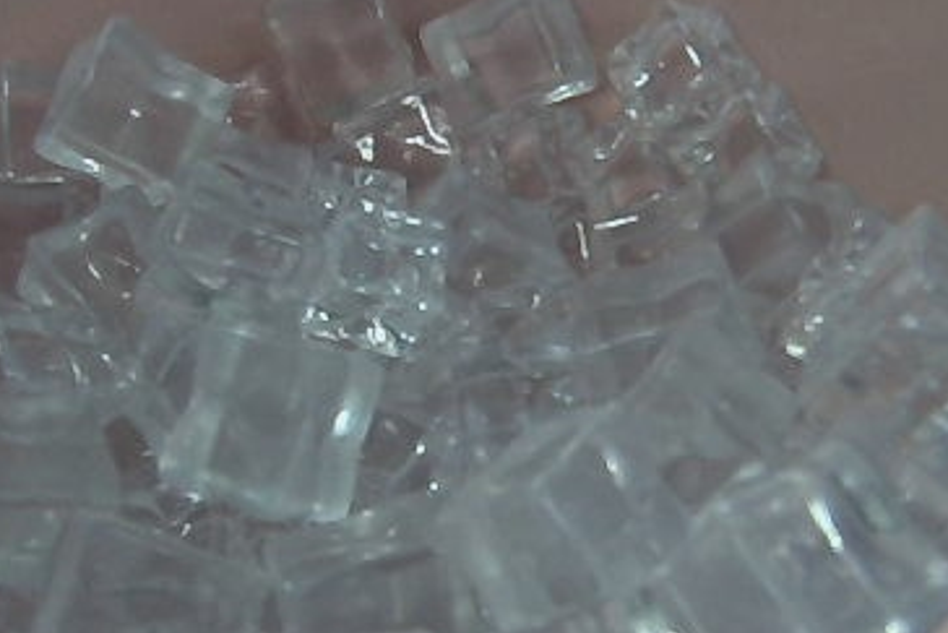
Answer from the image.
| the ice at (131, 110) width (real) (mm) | 24 |
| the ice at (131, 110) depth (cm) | 20.7 |
